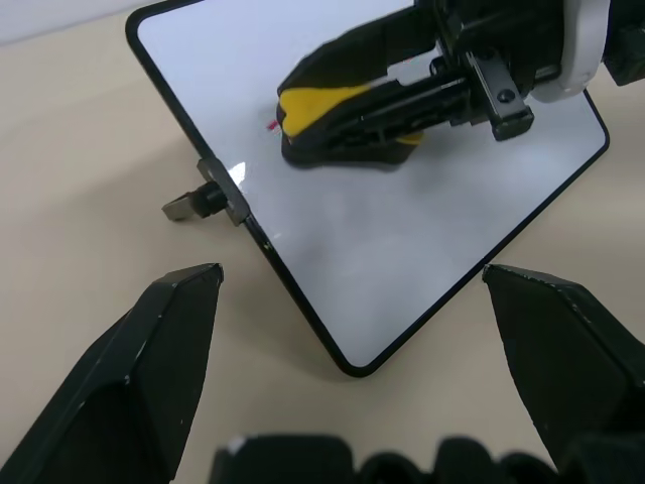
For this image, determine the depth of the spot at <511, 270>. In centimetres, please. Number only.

9.4

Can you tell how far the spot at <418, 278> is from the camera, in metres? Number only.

0.205

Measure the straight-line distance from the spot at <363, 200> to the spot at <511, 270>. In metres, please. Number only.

0.109

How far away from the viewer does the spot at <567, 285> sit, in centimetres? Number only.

7.6

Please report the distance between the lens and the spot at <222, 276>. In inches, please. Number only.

4.7

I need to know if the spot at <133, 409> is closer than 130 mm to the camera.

yes

